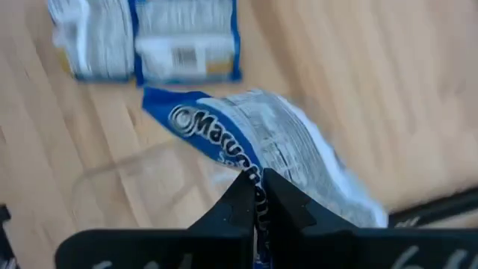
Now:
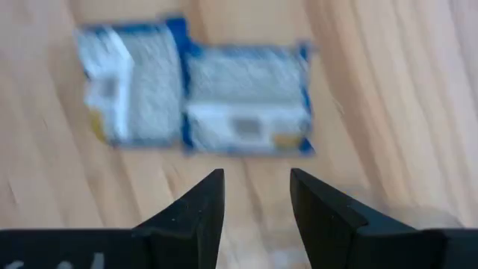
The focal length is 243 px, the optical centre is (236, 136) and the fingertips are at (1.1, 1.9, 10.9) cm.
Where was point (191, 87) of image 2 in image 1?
[138, 26]
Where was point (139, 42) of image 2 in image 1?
out of view
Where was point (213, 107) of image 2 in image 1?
[156, 42]
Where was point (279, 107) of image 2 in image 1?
[211, 38]
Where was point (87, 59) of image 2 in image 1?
[53, 8]
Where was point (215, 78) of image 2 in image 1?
[154, 17]
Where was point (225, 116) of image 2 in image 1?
[166, 49]
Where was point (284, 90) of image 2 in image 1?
[213, 24]
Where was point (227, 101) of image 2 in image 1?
[167, 36]
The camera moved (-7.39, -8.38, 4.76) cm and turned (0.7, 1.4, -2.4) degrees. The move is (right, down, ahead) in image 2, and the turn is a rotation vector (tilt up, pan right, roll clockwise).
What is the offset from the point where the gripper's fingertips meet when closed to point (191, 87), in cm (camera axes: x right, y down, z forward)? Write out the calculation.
Same point in image 1: (138, 26)
Lens distortion: small
Corrected for the turn = (138, 26) rotated by (-0.7, -1.4, 2.4) degrees = (136, 24)
Parallax in y = 24 - 87 = -63 px
Pixels from centre = 24 - 136 = -112 px
Depth = (focal length * move down - pixels from centre * move ahead) / parallax = (243 * (-8.38) - (-112) * 4.76) / (-63) = (-2036.34 - (-533.12)) / (-63) = -1503.22 / (-63) = 23.9 cm
Right of the camera = (x - centre x) * depth / focal length = (191 - 236) * 23.9 / 243 = -4.4 cm
Down from the camera = (y - centre y) * depth / focal length = (87 - 136) * 23.9 / 243 = -4.8 cm
From the fingertips = (right, down, depth) - fingertips = (-4.4, -4.8, 23.9) - (1.1, 1.9, 10.9) = (-5.5, -6.7, 13.0) cm
Would closing now pinch that exact spot? no
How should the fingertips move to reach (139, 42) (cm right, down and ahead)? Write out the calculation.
Same point in image 1: out of view, so can't triangulate
Estimated depth ~ 23.7 cm
Right of the camera ~ -9.6 cm
Down from the camera ~ -9.3 cm
From the fingertips = (right, down, depth) - fingertips = (-9.6, -9.3, 23.7) - (1.1, 1.9, 10.9) = (-10.7, -11.2, 12.8) cm
Would closing now pinch that exact spot? no
